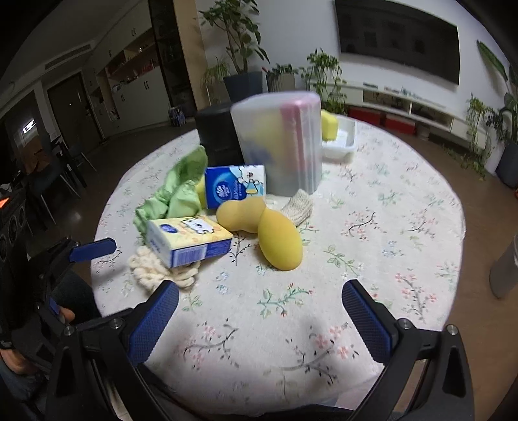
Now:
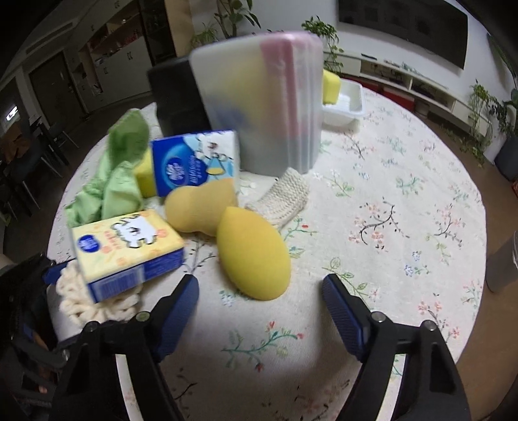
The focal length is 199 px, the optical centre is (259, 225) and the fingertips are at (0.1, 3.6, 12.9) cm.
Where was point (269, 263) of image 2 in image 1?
[290, 246]
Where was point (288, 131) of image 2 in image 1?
[298, 166]
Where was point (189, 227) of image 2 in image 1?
[235, 226]
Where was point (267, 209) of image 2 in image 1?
[286, 214]
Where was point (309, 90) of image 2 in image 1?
[311, 138]
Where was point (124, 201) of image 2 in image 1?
[187, 208]
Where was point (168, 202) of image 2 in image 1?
[219, 210]
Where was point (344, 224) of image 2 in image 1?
[337, 225]
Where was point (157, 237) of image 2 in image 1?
[214, 230]
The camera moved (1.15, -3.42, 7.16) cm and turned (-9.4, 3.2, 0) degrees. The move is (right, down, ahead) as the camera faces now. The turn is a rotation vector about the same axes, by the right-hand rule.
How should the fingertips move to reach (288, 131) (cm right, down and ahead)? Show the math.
In image 1: (298, 166)
Lens distortion: small
Without the rotation = (298, 166) rotated by (9.4, -3.2, 0) degrees = (289, 129)
Parallax in y = 129 − 131 = -2 px, too small to triangulate
Depth by eye ≈ 14.0 cm
Right of the camera ≈ 2.2 cm
Down from the camera ≈ -7.2 cm
From the fingertips = (right, down, depth) − fingertips = (2.2, -7.2, 14.0) − (0.1, 3.6, 12.9) = (2.1, -10.8, 1.1) cm
If I closed now, would that point be between the fingertips? no
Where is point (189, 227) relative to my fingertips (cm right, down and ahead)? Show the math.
In image 1: (235, 226)
Lens distortion: small
Without the rotation = (235, 226) rotated by (9.4, -3.2, 0) degrees = (223, 193)
Parallax in x = 223 − 189 = 34 px
Pixels from centre = 223 − 259 = -36 px
Depth = (focal length × move right − pixels from centre × move ahead) ÷ parallax = (199 × 1.15 − (-36) × 7.16) ÷ 34 = (228.85 − (-257.76)) ÷ 34 = 486.61 ÷ 34 = 14.3 cm
Right of the camera ≈ -5.3 cm
Down from the camera ≈ 0.1 cm
From the fingertips = (right, down, depth) − fingertips = (-5.3, 0.1, 14.3) − (0.1, 3.6, 12.9) = (-5.4, -3.5, 1.4) cm
If I closed now, would that point be between the fingertips? no
